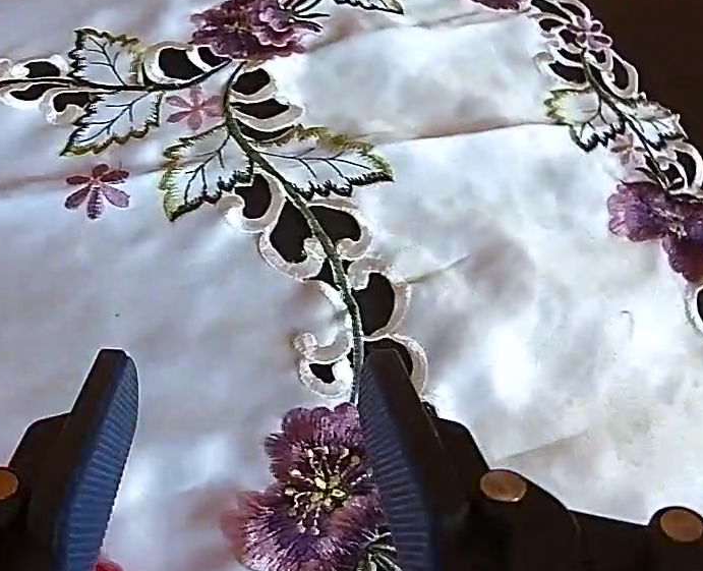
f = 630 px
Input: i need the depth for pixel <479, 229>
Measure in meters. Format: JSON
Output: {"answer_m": 0.249}
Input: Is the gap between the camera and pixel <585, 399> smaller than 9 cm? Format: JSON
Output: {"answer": false}
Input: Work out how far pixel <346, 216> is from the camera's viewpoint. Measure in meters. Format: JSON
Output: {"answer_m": 0.247}
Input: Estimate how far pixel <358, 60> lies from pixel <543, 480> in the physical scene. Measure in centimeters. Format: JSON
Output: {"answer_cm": 21.0}
